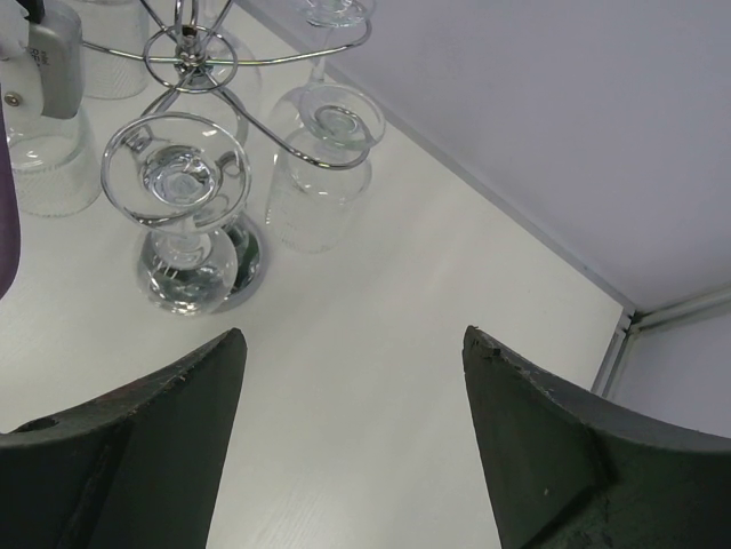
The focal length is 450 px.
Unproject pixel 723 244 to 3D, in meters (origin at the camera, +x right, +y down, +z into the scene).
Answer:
(0.471, -0.045, 0.582)

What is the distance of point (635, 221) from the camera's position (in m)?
0.63

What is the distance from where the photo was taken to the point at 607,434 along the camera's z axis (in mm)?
67

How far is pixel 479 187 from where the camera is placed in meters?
0.73

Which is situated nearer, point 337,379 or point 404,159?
point 337,379

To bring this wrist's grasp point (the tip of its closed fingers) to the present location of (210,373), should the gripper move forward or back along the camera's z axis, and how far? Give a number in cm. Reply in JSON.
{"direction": "back", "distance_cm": 3.5}

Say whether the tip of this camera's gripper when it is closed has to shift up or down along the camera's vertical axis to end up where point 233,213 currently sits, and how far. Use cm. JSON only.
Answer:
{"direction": "up", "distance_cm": 5.4}

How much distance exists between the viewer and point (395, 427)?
0.55 metres

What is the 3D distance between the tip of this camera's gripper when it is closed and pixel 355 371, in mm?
427

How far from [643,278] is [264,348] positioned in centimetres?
58.6

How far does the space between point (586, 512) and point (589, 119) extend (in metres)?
0.61

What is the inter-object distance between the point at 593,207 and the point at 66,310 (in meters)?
0.71

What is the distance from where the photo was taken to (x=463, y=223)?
0.69 m

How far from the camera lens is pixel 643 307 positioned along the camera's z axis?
28.93 inches

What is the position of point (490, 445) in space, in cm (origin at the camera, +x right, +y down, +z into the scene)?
(3.3, 4.3, 11.6)

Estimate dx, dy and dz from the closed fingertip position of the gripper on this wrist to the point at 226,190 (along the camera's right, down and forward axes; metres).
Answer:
(-0.068, -0.066, 0.082)

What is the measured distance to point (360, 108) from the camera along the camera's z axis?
286mm

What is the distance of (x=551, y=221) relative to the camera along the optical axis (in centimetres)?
71.9

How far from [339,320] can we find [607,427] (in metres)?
0.52

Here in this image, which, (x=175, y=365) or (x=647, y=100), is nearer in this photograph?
(x=175, y=365)

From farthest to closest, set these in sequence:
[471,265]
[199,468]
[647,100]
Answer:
[471,265] → [647,100] → [199,468]

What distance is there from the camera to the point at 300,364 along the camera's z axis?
0.55 m

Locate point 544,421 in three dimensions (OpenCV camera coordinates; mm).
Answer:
(33, 27, 83)

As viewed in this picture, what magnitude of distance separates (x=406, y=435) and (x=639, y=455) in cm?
52.8

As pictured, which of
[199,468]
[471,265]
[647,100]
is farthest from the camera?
[471,265]

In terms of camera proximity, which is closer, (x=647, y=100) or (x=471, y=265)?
(x=647, y=100)

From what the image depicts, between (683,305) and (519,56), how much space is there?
448 millimetres
